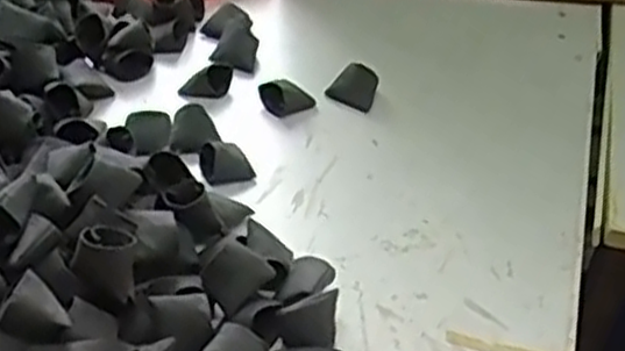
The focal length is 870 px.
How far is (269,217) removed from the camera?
2.128 ft

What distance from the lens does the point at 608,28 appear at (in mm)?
855

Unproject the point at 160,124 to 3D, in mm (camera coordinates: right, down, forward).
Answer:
(-125, -41, 713)

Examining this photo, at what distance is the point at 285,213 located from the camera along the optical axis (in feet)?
2.144

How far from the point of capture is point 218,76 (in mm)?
756

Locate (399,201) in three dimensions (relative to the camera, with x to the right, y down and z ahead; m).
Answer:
(0.068, 0.020, 0.669)

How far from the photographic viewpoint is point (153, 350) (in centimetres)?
49.8

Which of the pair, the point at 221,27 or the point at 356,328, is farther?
the point at 221,27

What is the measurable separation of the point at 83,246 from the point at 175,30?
1.157ft

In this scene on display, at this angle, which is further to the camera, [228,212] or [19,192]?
[228,212]

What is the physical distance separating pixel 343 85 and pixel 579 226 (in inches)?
9.35

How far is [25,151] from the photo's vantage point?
25.98 inches

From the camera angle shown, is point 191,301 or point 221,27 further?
point 221,27

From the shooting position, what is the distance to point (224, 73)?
0.757m

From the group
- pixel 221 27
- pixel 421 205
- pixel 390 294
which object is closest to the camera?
pixel 390 294

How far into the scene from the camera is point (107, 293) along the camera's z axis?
1.705 ft

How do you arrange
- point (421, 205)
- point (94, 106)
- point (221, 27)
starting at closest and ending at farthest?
point (421, 205)
point (94, 106)
point (221, 27)

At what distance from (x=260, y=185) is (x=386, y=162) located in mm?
105

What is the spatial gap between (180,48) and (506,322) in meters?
0.411

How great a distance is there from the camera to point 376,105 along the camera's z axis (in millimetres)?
762

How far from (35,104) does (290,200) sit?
0.226 m

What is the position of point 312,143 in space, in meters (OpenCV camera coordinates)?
(0.000, -0.026, 0.716)

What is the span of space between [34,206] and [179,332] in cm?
12.1
